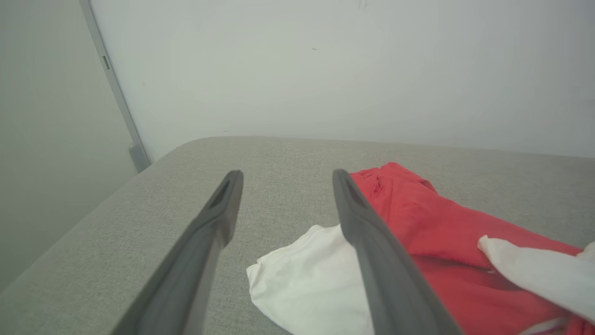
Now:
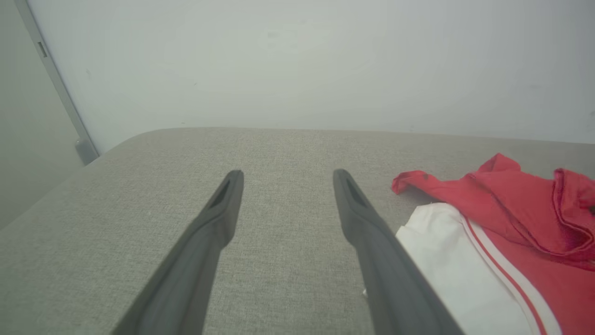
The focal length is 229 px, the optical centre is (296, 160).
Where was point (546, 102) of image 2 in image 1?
out of view
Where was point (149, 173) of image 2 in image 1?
[205, 179]
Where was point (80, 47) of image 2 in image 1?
[139, 61]
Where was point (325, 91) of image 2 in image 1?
[365, 103]
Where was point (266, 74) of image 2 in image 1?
[307, 86]
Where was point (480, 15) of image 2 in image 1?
[530, 27]
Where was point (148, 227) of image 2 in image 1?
hidden
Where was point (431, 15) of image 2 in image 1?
[477, 28]
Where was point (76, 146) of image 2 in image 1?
[129, 150]
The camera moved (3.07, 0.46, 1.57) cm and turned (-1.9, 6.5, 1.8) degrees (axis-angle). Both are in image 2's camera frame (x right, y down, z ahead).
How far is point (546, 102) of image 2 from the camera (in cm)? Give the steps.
In image 1: out of view, so can't triangulate
Estimated depth ≈ 55.5 cm
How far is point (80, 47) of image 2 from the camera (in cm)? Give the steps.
In image 1: (139, 61)
Lens distortion: too large to triangulate
Estimated depth ≈ 57.7 cm
